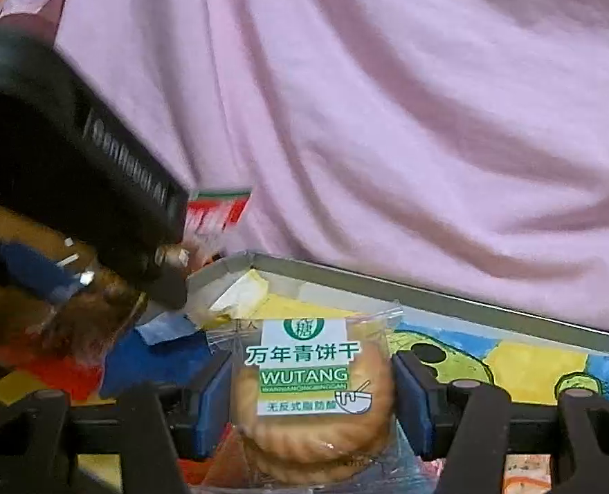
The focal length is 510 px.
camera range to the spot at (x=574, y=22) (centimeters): 36.1
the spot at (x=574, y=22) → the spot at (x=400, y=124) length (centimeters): 18.2
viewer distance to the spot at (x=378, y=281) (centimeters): 37.2
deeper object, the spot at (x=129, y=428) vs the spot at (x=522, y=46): spot at (x=522, y=46)
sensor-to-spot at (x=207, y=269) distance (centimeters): 36.6
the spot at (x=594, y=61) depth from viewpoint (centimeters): 35.5
